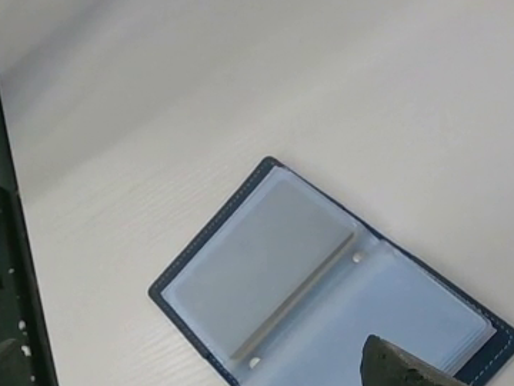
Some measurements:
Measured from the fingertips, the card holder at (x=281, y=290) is 13.3 centimeters away.
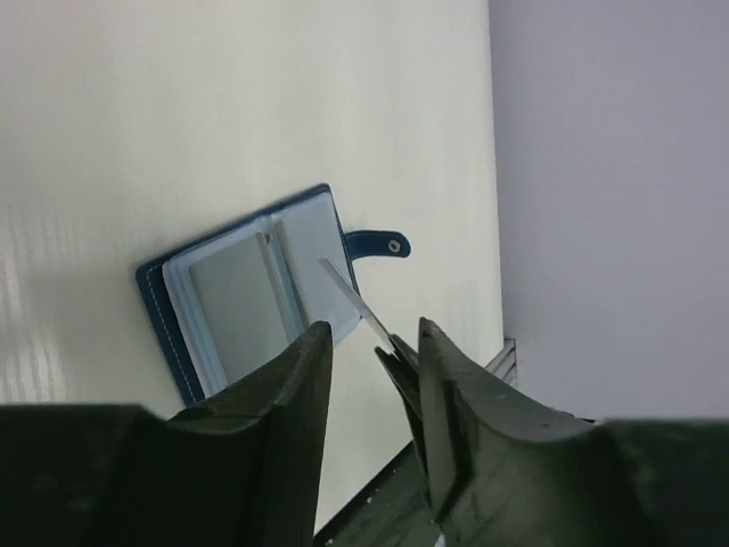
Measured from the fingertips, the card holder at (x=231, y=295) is 10.3 centimeters away.
